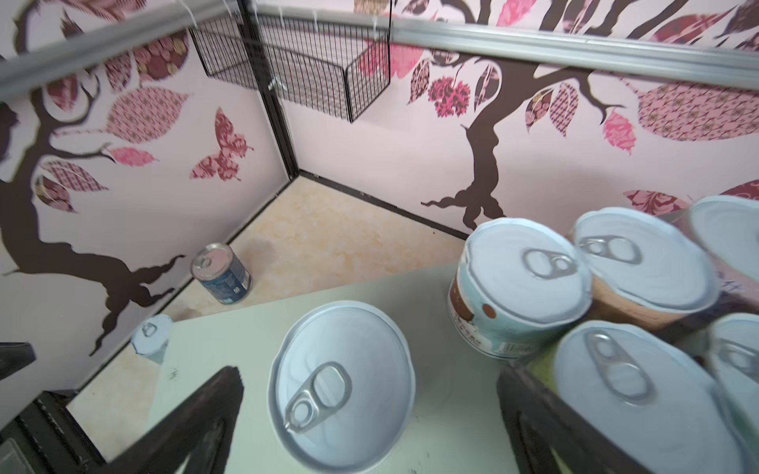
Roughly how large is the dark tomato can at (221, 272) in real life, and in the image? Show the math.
Physical size ~ 13.0 cm
Opposite edges: (200, 251), (245, 295)
Apparent size = sqrt((245 - 200)**2 + (295 - 251)**2) = 63 px
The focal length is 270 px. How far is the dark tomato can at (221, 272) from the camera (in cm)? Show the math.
Depth = focal length * physical size / apparent size = 270 * 13.0 / 63 = 55.7 cm
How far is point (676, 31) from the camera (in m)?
0.334
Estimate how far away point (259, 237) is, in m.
0.726
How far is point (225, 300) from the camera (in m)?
0.589
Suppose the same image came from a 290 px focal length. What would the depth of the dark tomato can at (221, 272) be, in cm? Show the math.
Depth = focal length * physical size / apparent size = 290 * 13.0 / 63 = 59.8 cm
